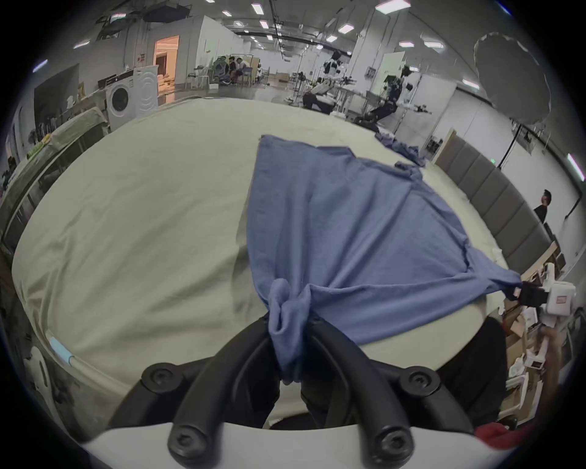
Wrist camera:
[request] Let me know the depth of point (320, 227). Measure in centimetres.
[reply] Estimated at 21 centimetres.
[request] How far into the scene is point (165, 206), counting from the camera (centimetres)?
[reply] I'd say 18 centimetres.
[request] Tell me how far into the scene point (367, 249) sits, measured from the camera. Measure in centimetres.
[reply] The depth is 19 centimetres.
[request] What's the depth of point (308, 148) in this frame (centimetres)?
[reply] That's 36 centimetres.
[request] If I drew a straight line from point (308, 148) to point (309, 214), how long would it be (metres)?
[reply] About 0.22 metres, straight-line.
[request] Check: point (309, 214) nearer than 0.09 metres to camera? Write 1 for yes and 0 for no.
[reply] 0
